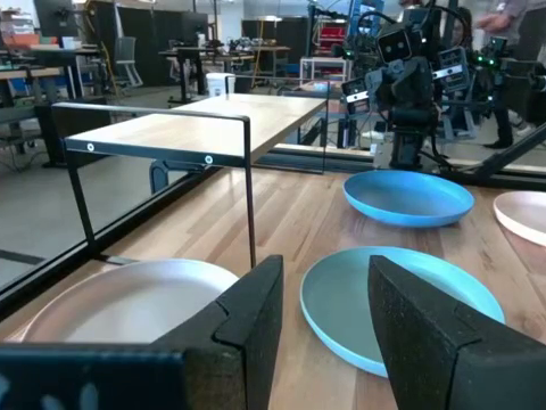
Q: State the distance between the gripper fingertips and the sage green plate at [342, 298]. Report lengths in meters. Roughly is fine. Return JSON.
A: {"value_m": 0.27}
